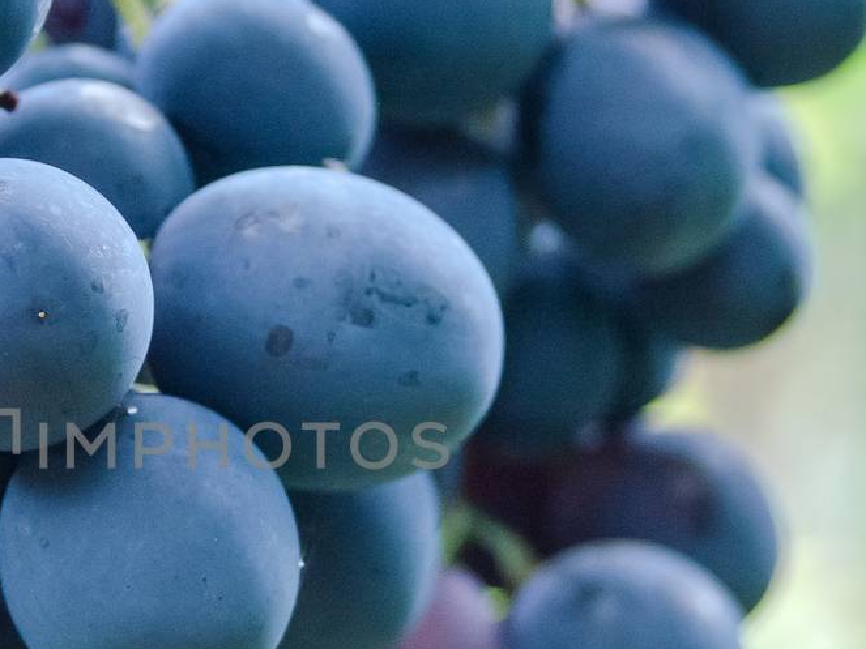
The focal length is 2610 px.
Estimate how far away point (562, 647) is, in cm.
17.6
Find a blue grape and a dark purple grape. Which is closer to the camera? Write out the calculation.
Blue grape: pixel (327, 324), depth ≈ 13.9 cm
Dark purple grape: pixel (672, 506), depth ≈ 18.5 cm
Depths: 13.9 < 18.5
Closer: blue grape
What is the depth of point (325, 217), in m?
0.14
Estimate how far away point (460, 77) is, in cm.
16.3
